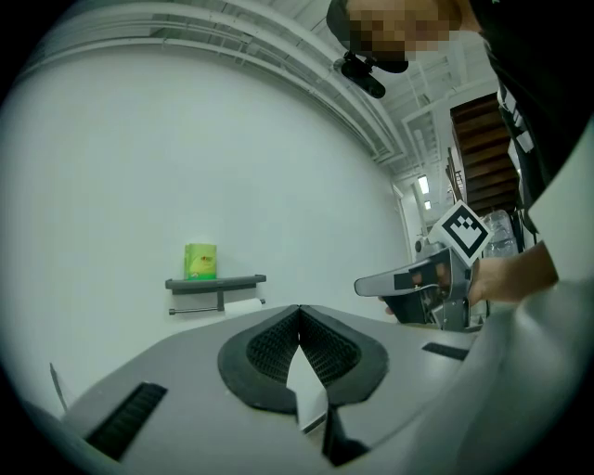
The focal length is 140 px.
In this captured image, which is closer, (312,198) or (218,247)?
(218,247)

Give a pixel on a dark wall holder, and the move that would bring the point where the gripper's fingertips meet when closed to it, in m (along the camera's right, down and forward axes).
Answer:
(215, 282), offset (-0.235, 0.072, 0.235)

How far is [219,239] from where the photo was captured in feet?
1.502

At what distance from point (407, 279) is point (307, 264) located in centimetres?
56.8

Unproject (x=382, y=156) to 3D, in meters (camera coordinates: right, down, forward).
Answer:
(1.356, -1.297, 1.861)

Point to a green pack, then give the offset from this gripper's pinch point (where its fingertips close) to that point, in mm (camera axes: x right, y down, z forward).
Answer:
[200,262], offset (-272, 15, 224)

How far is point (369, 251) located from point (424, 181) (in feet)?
10.006

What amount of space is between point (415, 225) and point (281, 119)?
324.0 centimetres

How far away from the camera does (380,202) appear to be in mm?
1648

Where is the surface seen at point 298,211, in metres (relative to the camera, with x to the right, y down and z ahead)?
(0.002, -0.130, 0.714)

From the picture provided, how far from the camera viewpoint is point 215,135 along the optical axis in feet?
1.638

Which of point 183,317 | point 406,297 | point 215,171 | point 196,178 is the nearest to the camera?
point 406,297

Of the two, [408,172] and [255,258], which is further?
[408,172]

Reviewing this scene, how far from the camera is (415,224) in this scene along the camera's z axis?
2.537 meters

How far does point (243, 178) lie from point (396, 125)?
2193 mm

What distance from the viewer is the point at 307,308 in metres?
0.100

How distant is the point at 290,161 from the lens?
758mm

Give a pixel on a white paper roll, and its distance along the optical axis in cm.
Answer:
[243, 302], 38.3 cm

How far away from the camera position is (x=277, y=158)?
0.701 metres

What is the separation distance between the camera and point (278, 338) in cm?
7.8
